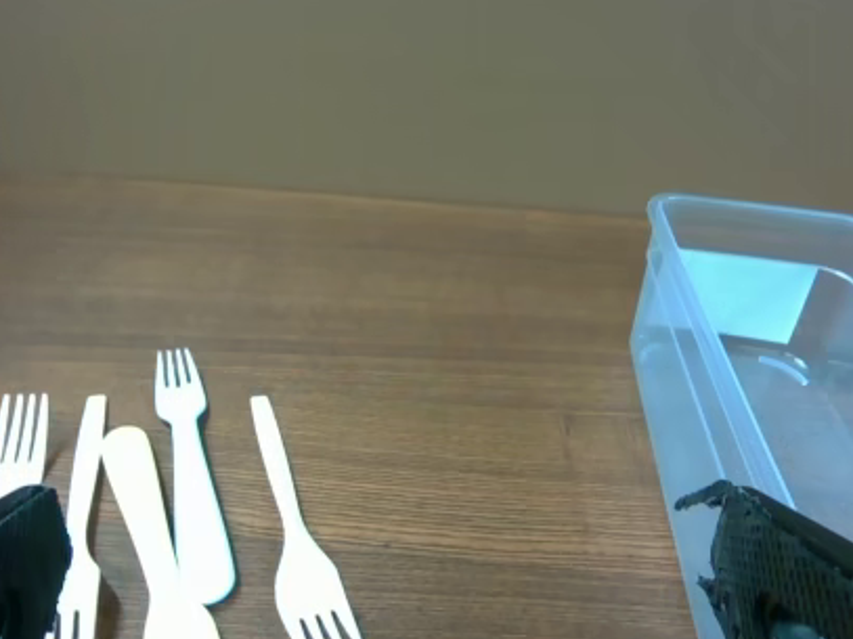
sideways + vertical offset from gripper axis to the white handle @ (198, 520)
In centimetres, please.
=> Needs 8.4 centimeters left and 15.1 centimeters down to point at the white handle @ (198, 520).
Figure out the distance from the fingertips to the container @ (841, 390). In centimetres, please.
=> Looks like 41.7 centimeters.
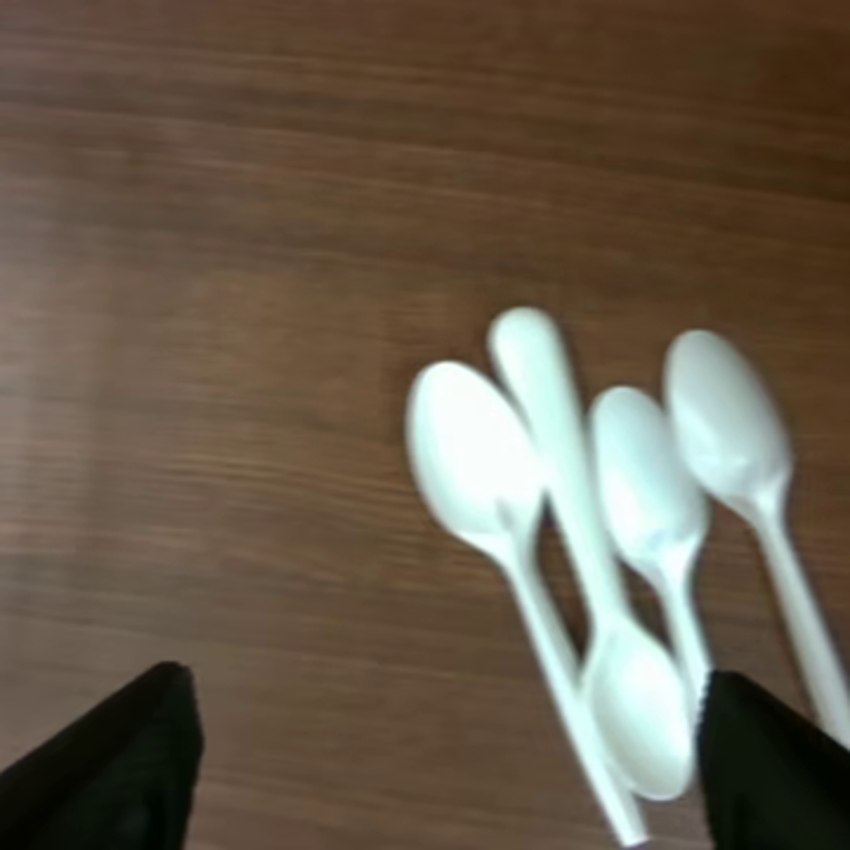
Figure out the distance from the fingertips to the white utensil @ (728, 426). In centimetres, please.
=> Looks like 18.7 centimeters.
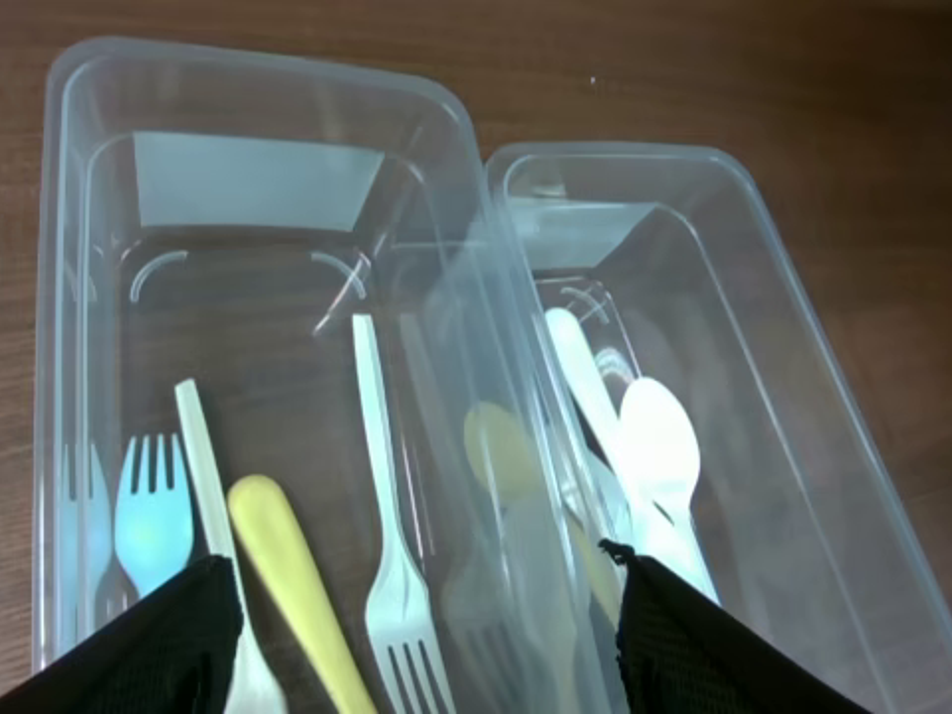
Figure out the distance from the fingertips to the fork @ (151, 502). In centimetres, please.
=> Looks like 17.3 centimeters.
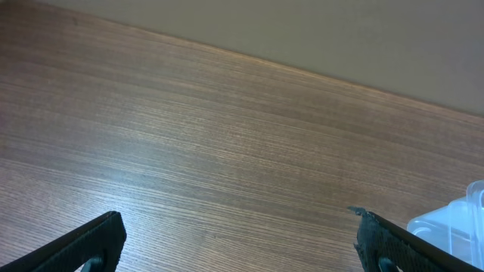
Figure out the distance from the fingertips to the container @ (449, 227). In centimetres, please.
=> Looks like 31.0 centimeters.
